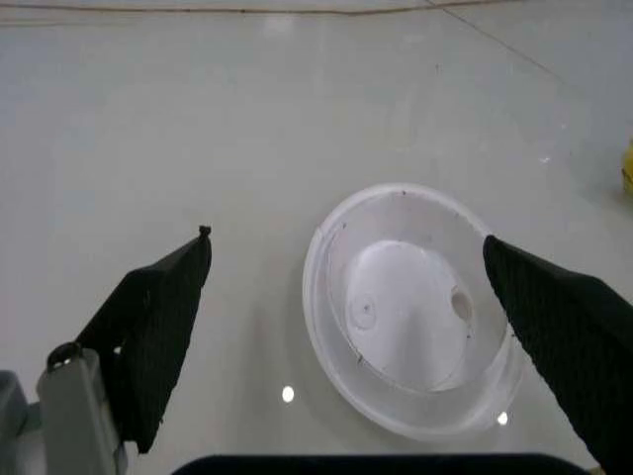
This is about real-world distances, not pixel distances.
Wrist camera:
Measure the straight-line distance from the point at (126,66) to the point at (493,59).
=> 0.286 m
Distance between the point at (155,74) and the point at (178,177) please
=> 0.087 m
Kindly provide the distance between the point at (374,115) and the point at (253,384).
=> 0.153 m
Which sits closer to the camera, the point at (253,384) or the point at (568,112), in this frame?
=> The point at (253,384)
What's the depth to the point at (178,177)?
=> 0.188 m
Estimate how far from the lens the point at (126,66) is.
=> 0.238 m
Work out how far the point at (493,59) is from the camera's viewpoint.
=> 0.255 m
